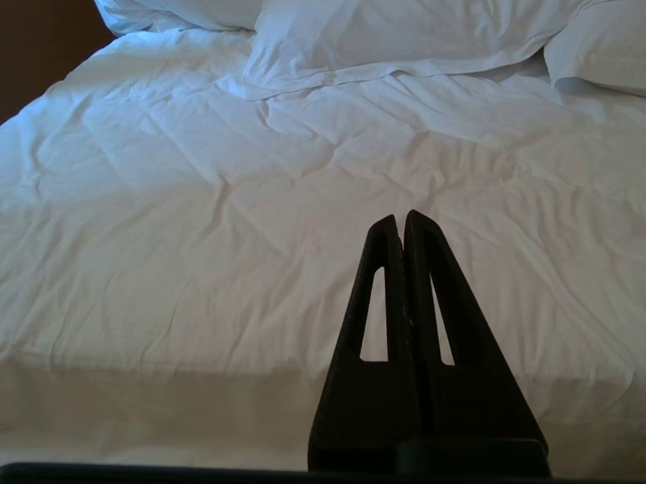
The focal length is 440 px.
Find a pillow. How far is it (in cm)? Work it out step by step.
Pixel: (327, 42)
Endpoints: (252, 49), (538, 49)
Size in pixels = 538 - 252 = 286 px
Physical size ≈ 61.0 cm
Depth = focal length · physical size / size in pixels = 440 · 61.0 / 286 = 93.8 cm
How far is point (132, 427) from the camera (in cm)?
59.4
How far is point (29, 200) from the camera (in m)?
0.663
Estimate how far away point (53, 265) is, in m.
0.574
